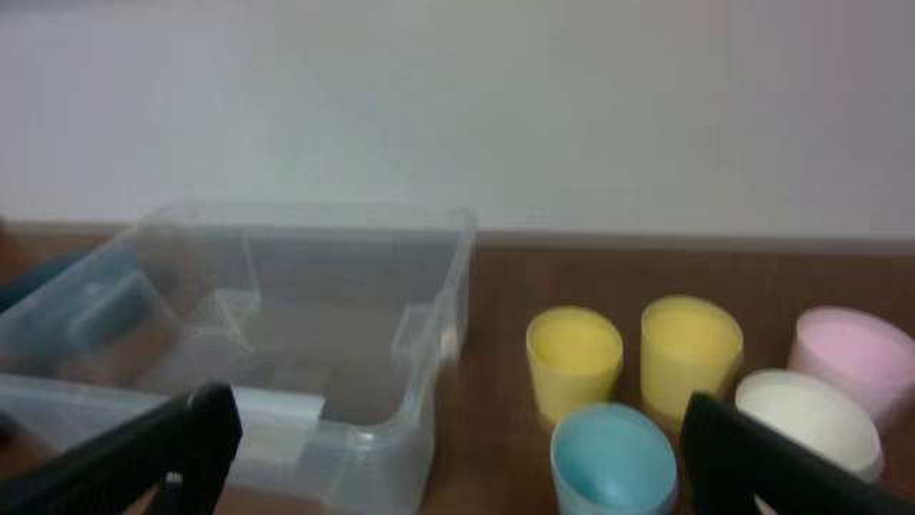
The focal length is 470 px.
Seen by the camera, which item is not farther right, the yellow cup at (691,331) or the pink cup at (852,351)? the yellow cup
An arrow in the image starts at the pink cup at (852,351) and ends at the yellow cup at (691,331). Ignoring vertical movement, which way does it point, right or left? left
